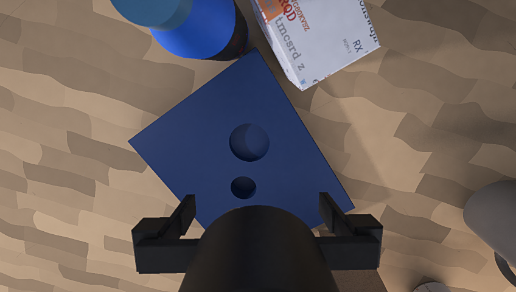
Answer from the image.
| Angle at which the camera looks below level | 70 deg |
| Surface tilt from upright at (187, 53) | 22 deg |
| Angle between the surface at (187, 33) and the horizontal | 68 deg |
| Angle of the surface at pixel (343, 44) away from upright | 90 deg |
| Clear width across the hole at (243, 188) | 1 in |
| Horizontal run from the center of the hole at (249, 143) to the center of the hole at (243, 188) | 2 in |
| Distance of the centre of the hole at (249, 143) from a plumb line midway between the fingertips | 1 in |
